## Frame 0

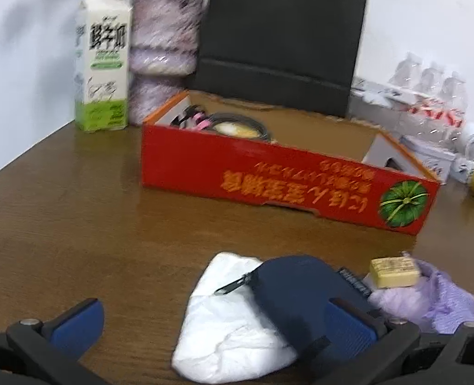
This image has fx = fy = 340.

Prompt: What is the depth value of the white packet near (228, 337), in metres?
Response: 0.181

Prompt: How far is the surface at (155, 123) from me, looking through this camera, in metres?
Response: 0.359

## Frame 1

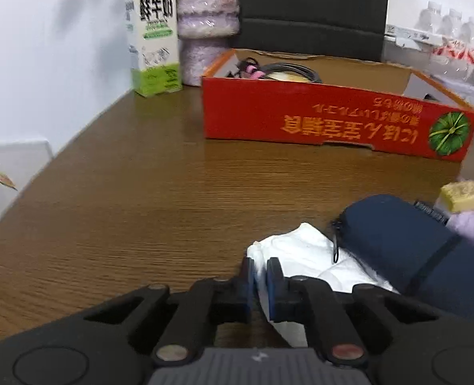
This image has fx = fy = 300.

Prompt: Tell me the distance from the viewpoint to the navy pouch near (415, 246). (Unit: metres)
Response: 0.142

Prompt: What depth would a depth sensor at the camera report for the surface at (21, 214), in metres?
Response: 0.224

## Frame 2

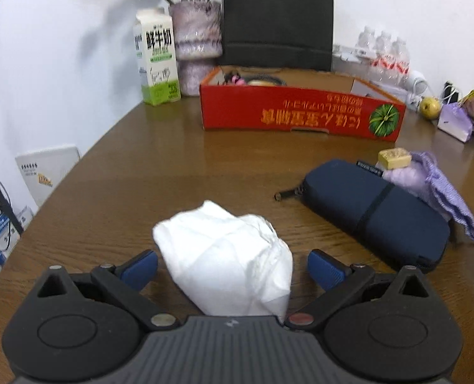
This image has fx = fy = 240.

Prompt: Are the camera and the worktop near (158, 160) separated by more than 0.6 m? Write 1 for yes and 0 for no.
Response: 0

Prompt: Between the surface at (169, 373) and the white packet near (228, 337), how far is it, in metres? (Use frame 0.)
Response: 0.039

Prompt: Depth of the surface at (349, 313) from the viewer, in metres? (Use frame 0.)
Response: 0.117

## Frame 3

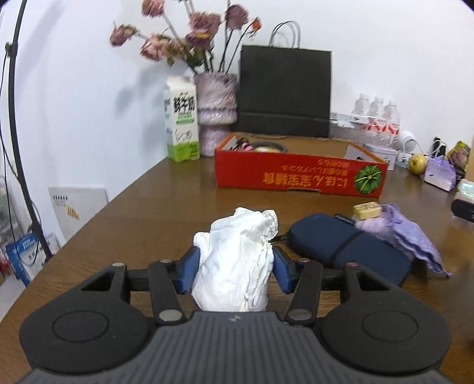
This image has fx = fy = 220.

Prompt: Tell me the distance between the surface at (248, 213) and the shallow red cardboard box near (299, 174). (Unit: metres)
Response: 0.242

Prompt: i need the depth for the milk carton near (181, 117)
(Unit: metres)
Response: 0.533

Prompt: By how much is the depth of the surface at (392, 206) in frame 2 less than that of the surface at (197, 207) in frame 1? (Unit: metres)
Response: 0.082

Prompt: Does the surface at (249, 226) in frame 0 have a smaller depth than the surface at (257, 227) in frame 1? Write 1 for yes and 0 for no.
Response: 0

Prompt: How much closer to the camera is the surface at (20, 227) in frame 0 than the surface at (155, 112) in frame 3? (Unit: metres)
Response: 0.428

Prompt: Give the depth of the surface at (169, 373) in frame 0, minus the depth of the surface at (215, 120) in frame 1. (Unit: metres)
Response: -0.150

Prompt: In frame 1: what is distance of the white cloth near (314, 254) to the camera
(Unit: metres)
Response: 0.172

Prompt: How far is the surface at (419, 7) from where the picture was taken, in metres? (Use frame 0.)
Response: 0.566

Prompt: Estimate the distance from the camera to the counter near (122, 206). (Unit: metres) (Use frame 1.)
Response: 0.236

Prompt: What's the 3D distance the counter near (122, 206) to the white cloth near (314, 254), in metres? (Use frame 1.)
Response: 0.157

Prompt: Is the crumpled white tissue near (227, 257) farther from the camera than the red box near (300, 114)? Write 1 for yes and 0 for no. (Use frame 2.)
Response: 0

